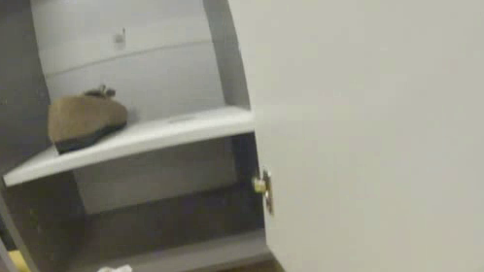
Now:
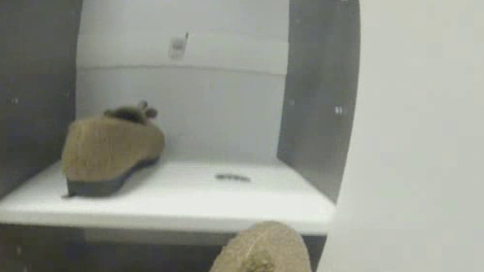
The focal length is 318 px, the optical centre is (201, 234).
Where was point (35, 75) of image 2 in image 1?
[14, 83]
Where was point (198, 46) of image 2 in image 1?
[135, 35]
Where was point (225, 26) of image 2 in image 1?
[151, 16]
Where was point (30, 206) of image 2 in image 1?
[33, 167]
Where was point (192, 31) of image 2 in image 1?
[127, 25]
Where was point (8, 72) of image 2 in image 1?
out of view
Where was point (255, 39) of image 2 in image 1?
[178, 19]
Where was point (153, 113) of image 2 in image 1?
[112, 92]
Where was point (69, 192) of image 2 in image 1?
[59, 152]
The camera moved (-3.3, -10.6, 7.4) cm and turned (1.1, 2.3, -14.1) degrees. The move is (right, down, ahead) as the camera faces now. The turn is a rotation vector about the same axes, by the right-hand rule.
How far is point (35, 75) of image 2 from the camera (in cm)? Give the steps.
Match in image 1: (14, 83)
Lens distortion: too large to triangulate
Depth by eye: about 29.2 cm
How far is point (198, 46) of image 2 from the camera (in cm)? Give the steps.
Match in image 1: (135, 35)
Lens distortion: too large to triangulate
Depth by eye: about 40.4 cm
